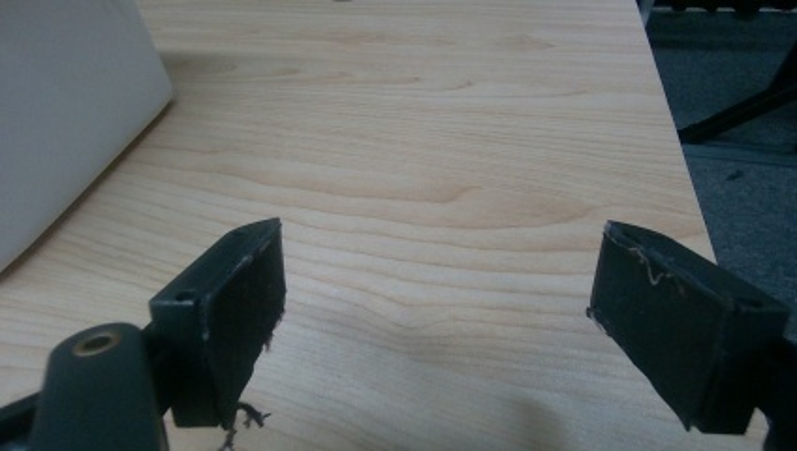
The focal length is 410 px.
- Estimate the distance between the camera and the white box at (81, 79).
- 18.3 cm
